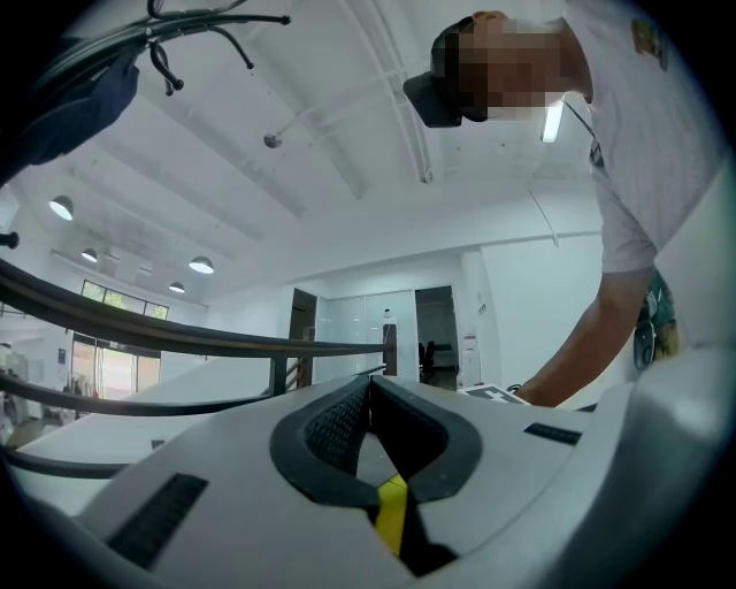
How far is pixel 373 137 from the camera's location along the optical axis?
2.334m

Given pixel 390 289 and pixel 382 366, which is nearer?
pixel 382 366

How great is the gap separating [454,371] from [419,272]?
3203mm

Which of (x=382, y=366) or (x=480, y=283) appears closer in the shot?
(x=382, y=366)

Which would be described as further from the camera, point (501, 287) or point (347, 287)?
point (347, 287)

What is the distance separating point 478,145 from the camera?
215.9cm

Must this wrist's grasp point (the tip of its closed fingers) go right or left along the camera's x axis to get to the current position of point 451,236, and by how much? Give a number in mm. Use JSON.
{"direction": "right", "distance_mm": 1280}

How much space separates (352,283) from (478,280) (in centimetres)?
363.0

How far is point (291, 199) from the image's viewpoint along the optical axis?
11.890ft

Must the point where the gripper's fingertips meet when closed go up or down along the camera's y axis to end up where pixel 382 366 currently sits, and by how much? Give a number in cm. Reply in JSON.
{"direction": "down", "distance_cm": 89.9}

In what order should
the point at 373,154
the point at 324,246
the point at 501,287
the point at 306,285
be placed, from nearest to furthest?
1. the point at 501,287
2. the point at 373,154
3. the point at 324,246
4. the point at 306,285

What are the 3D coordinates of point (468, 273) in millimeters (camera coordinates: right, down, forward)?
(2307, -489, 3754)

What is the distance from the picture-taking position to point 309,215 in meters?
4.001

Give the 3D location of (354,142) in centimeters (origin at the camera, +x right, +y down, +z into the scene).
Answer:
(-26.7, -261.5, 242.2)

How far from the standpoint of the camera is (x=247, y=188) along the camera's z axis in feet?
10.069

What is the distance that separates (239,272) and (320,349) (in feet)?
18.487

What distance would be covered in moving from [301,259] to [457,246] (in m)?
3.141

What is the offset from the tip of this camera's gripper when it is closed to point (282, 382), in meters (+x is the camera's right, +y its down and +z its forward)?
(-0.387, 0.329, 0.546)

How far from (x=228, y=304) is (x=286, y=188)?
4.227 metres

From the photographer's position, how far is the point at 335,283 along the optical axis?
5626 millimetres

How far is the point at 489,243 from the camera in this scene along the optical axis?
230.0 centimetres

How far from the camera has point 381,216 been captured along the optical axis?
3.174m

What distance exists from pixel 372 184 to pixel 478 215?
221.0cm

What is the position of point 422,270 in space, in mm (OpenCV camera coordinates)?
(1504, -666, 4858)

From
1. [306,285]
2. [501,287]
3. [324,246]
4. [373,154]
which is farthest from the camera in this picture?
[306,285]

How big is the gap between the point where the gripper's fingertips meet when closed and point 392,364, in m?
2.515

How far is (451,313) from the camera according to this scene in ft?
15.516
